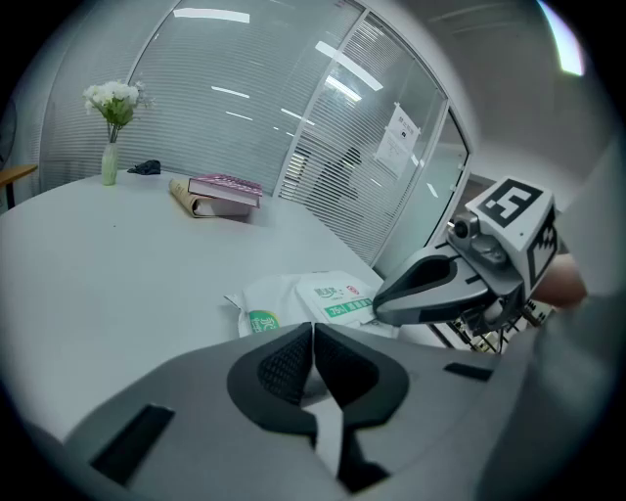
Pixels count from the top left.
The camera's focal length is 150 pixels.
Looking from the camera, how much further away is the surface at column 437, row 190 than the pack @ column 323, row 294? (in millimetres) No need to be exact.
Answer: The surface at column 437, row 190 is 1371 millimetres farther back.
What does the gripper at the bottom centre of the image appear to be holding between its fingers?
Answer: A thin white sheet or strip, possibly tissue
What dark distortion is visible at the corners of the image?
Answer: Black fisheye vignetting
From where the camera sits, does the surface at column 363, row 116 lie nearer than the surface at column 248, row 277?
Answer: no
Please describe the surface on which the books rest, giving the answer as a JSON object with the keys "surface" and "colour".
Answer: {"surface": "table", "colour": "white"}
